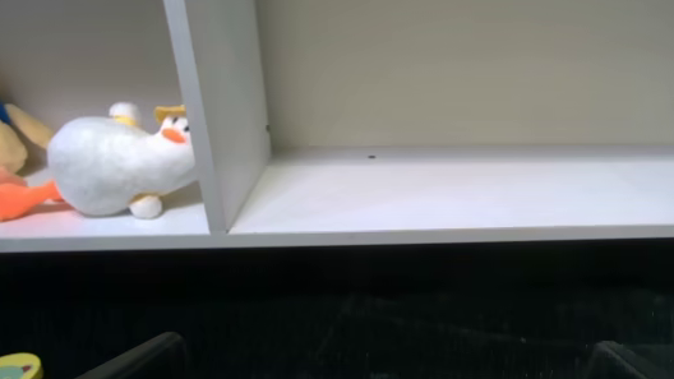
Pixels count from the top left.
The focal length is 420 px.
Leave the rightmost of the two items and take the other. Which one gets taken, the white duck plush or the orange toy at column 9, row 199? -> The orange toy.
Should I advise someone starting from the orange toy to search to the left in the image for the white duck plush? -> No.
